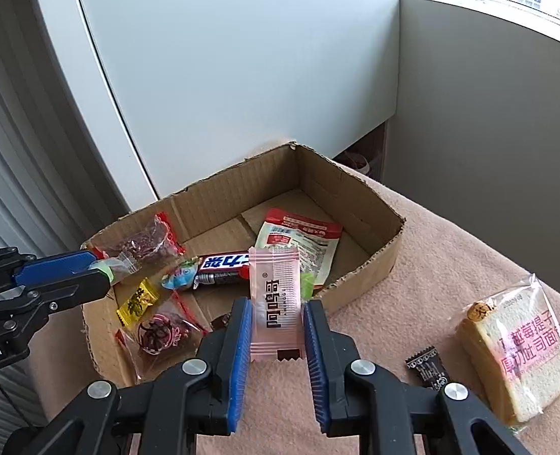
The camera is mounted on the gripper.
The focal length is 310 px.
The surface at <179, 87> vs the surface at <125, 231>, which is nearer the lens?
The surface at <125, 231>.
I need to know if the surface at <164, 152> is closer than 30 in to the camera. Yes or no?
Yes.
Please identify which of the surface at <491, 139> and the surface at <366, 352> is nearest the camera.
The surface at <366, 352>.
How far is the surface at <385, 157> from where the picture was taken?
33.0 in.
does the surface at <54, 85> sit further than 5 in away from the lens
Yes or no?
Yes.
